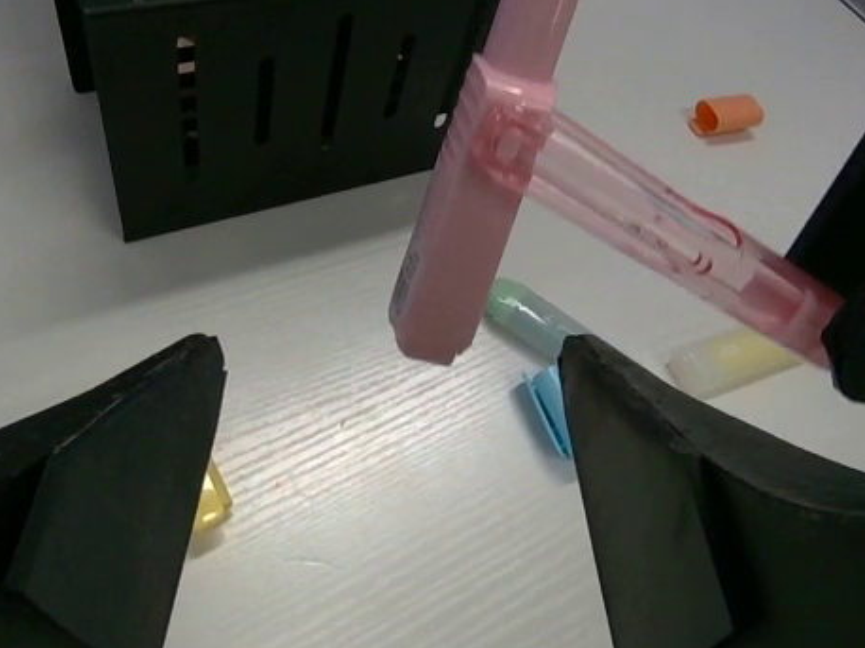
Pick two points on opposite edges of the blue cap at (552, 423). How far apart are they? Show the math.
True size ~ 3.5 cm
Endpoints: (540, 374), (560, 454)
Size in the image = sqrt((560 - 540)**2 + (454 - 374)**2) = 82 px
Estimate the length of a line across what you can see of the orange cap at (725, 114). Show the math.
True size ~ 4.4 cm
Endpoints: (691, 119), (762, 110)
Size in the image = sqrt((762 - 691)**2 + (119 - 110)**2) = 72 px
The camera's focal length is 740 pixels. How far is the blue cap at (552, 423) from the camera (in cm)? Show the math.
Depth = focal length * true size / size in the image = 740 * 3.5 / 82 = 31.6 cm
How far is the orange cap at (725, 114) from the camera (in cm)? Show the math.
Depth = focal length * true size / size in the image = 740 * 4.4 / 72 = 45.2 cm
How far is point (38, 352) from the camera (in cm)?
29.8
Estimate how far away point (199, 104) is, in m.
0.283
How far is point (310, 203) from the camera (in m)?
0.370
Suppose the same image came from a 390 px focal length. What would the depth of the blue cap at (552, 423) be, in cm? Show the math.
Depth = focal length * true size / size in the image = 390 * 3.5 / 82 = 16.6 cm
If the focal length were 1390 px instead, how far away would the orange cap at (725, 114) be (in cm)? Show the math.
Depth = focal length * true size / size in the image = 1390 * 4.4 / 72 = 84.9 cm
